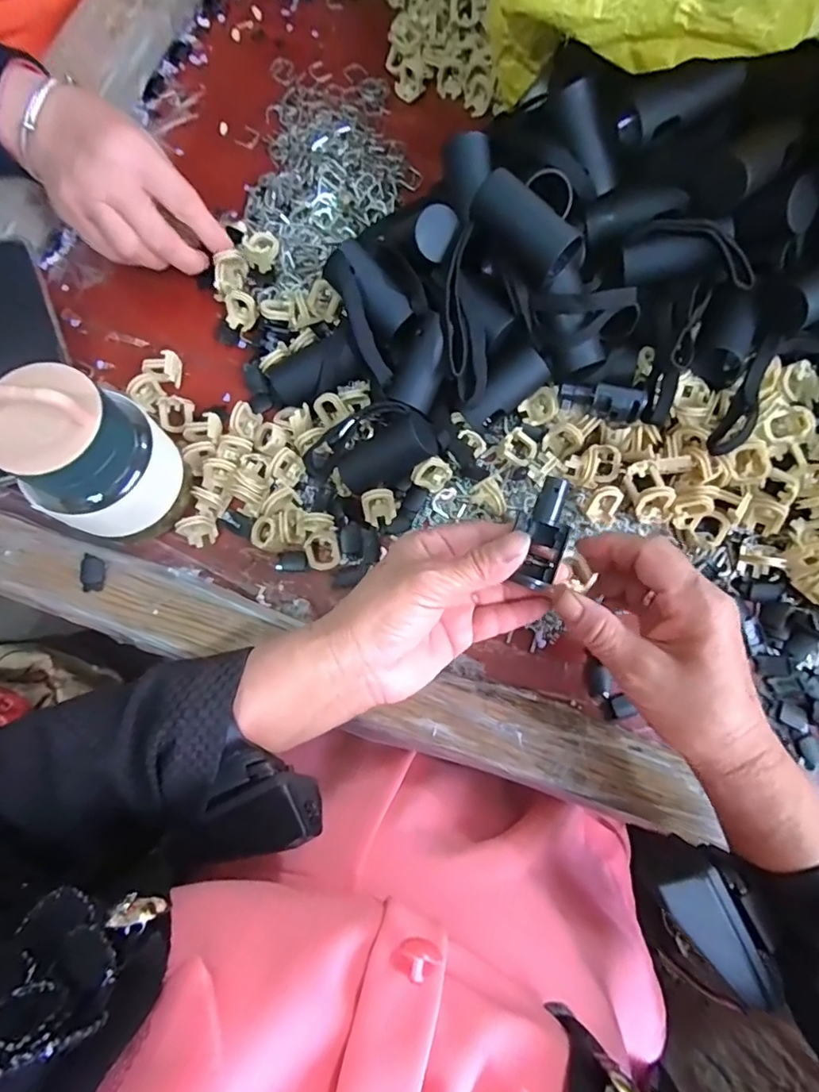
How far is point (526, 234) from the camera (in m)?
0.285
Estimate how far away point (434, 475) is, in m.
0.340
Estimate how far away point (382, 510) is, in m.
0.345
